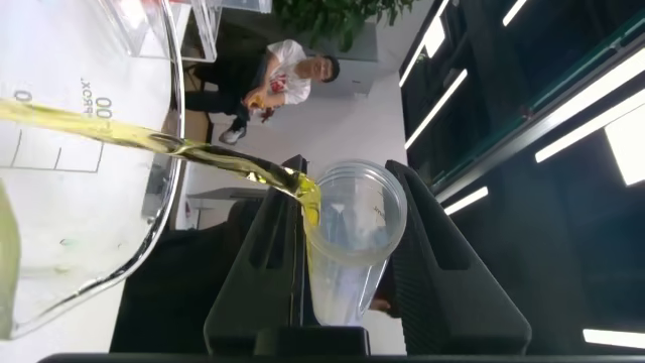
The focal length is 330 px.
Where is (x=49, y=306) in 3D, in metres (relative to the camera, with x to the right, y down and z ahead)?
(-0.170, 0.076, 0.203)

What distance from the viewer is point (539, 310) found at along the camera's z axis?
3686 millimetres

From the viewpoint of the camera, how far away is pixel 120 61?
0.271 m

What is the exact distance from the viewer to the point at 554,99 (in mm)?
2782

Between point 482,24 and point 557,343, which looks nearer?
point 557,343

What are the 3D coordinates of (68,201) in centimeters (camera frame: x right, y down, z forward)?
(-16.8, 1.1, 21.6)

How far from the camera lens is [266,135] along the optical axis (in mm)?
3492

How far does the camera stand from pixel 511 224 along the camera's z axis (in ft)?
13.258

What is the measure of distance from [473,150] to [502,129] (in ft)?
1.834

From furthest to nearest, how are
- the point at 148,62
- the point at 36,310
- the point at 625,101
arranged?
the point at 625,101 → the point at 148,62 → the point at 36,310

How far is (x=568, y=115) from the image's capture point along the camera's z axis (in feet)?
9.148

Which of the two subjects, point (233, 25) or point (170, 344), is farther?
point (233, 25)

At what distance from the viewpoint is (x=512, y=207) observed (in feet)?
13.204

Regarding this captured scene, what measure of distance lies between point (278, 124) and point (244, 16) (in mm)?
1081

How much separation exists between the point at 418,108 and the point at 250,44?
13.057 feet

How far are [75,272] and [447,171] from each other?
4.822 m

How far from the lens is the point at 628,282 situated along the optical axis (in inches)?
114.63

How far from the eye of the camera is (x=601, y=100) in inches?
110.20

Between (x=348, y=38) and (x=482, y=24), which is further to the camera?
(x=482, y=24)

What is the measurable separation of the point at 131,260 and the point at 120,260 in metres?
0.021

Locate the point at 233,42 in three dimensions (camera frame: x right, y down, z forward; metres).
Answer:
(-0.575, -0.944, 2.160)

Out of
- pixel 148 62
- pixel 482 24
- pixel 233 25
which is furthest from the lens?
pixel 482 24

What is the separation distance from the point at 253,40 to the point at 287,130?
4.505 ft
